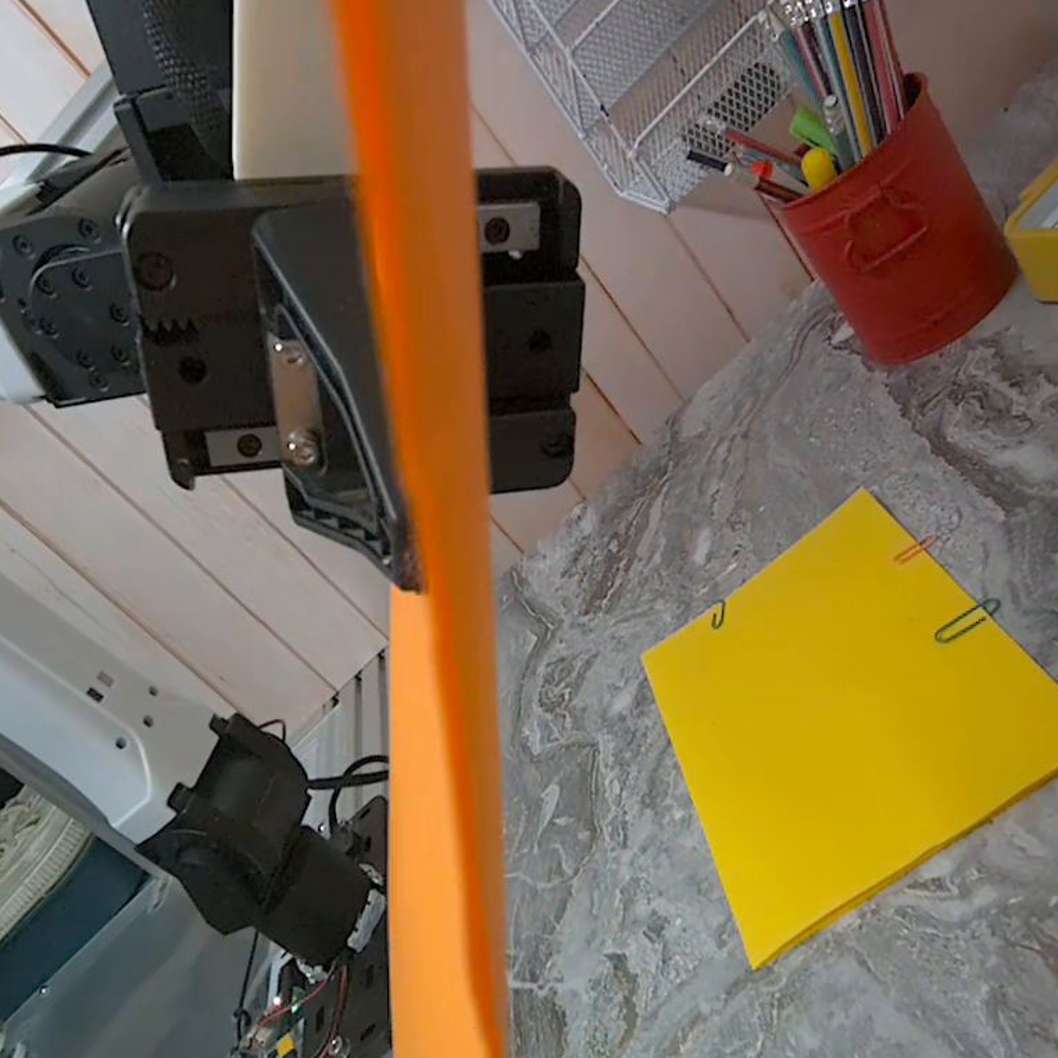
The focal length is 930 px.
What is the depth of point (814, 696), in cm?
43.5
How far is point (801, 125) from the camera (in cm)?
54.5
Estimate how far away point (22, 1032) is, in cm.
88.5
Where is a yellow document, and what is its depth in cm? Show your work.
Location: (865, 718)
Edges: (697, 809), (989, 612)
Apparent size = sqrt((989 - 697)^2 + (809 - 612)^2) = 352 px
Physical size: about 15.1 cm
Distance = focal length * physical size / apparent size = 930 * 15.1 / 352 = 39.9 cm
